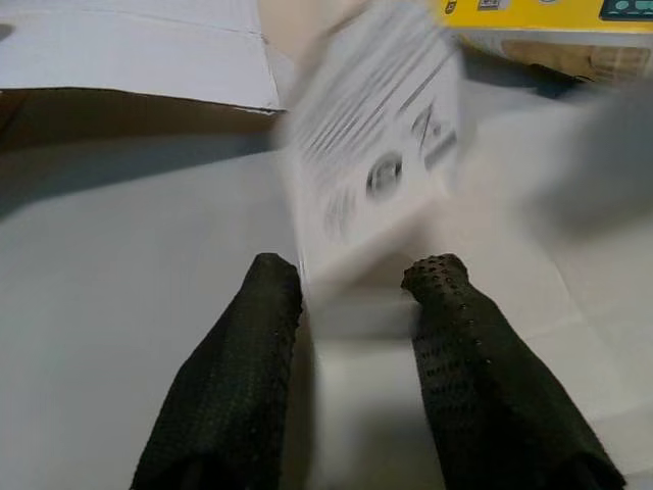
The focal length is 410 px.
**What distance is there between pixel column 497, row 31 and the blurred white printed packet at column 372, row 175? I need it in mm.**
114

**Need depth of the blurred white printed packet at column 372, row 175 from the camera. I need it in mm.**
90

**How far into the scene is pixel column 608, row 314, counting from the camera? I need it in mm.**
97

**Let me know the depth of pixel column 369, row 447. I need it in mm.**
82

**What's the length of the vector from pixel column 263, row 358 to pixel column 608, row 314? I need it in mm.**
84

**how far away is pixel column 471, row 307 from the camera in this shot
I need it in mm.**
74

